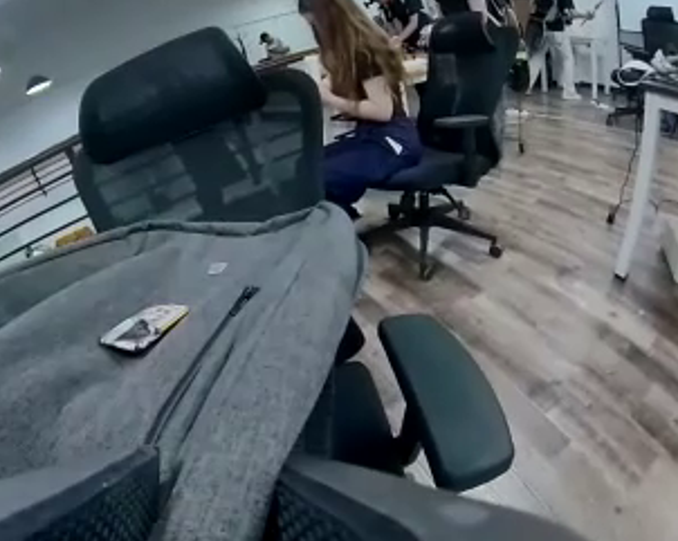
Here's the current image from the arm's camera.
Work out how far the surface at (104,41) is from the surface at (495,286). 5.43 m.
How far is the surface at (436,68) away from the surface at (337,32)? 0.66 m.
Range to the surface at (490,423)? 0.31 m.
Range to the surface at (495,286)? 1.51 m.
